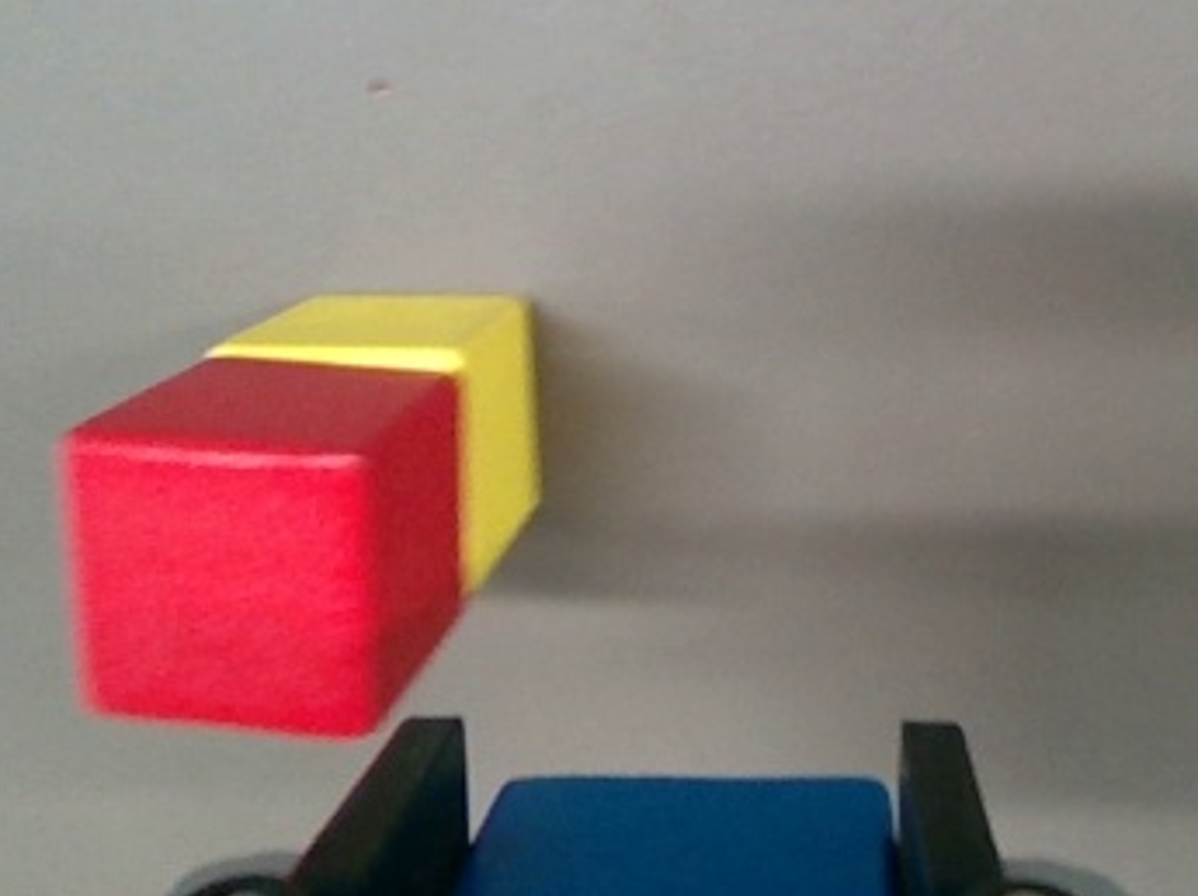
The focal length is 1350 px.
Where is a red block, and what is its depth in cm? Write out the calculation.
Location: (262, 508)
Opposite edges: (71, 546), (456, 546)
Apparent size = 456 - 71 = 385 px
Real size ≈ 6.2 cm
Distance = focal length * real size / apparent size = 1350 * 6.2 / 385 = 21.7 cm
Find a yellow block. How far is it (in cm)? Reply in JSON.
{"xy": [470, 338], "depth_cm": 26.2}
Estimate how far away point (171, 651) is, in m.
0.210
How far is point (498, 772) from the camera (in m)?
0.323
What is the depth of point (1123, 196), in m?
0.279
